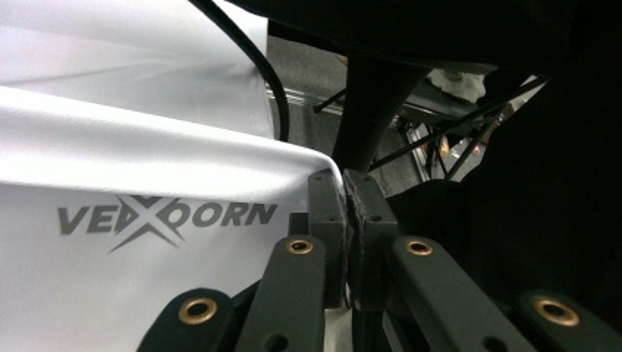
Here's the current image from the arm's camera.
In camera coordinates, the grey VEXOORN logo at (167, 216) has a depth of 7.0 inches.
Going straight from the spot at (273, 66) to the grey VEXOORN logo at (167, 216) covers 55.5 inches.
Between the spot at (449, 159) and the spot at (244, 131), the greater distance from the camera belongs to the spot at (449, 159).
